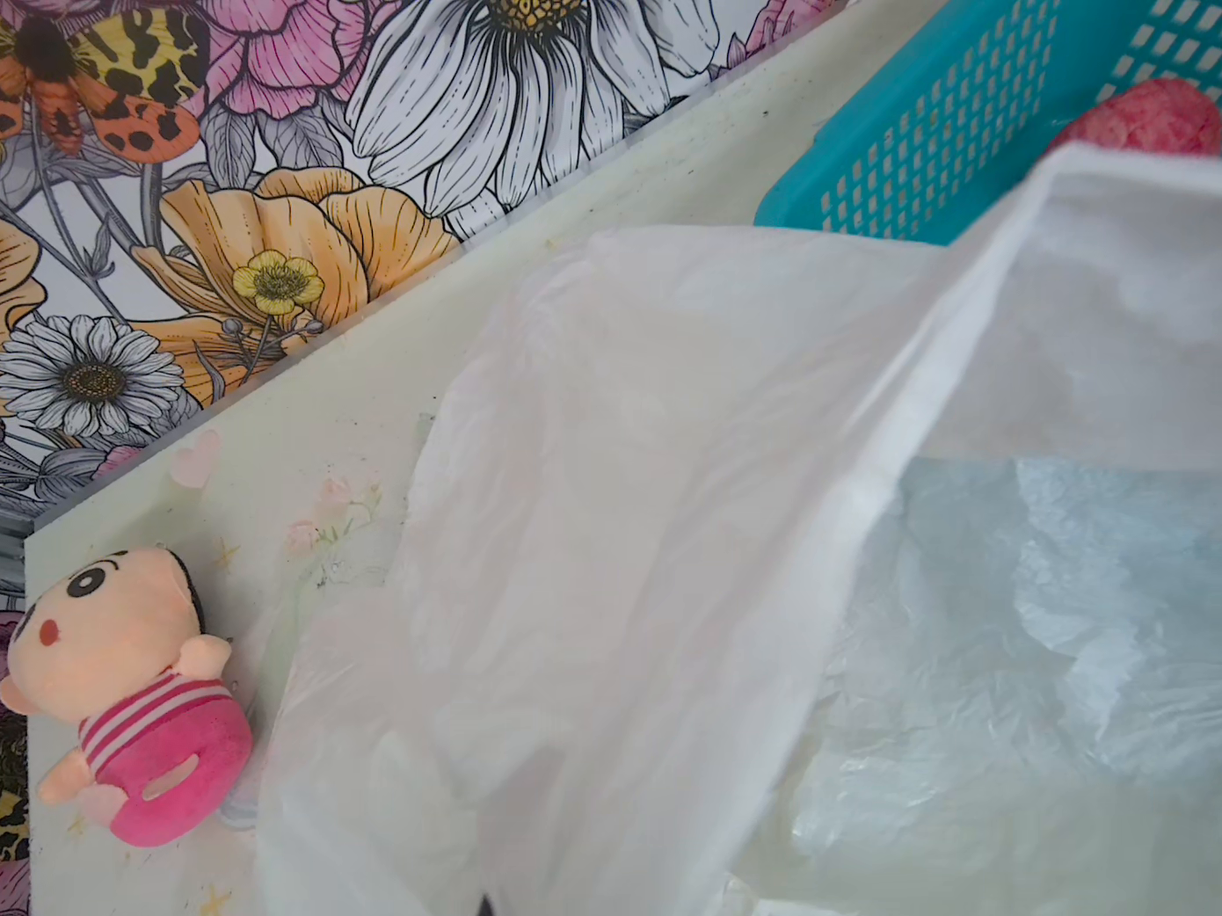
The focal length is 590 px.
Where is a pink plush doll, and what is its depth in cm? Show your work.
Location: (114, 657)
Opposite edges: (76, 572), (180, 836)
Size in the image = √((180 - 76)² + (836 - 572)²) = 284 px
Actual size ≈ 16.6 cm
Distance = focal length · actual size / size in the image = 590 · 16.6 / 284 = 34.5 cm
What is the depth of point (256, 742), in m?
0.40
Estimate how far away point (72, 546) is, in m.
0.51
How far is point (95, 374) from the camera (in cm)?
47.0
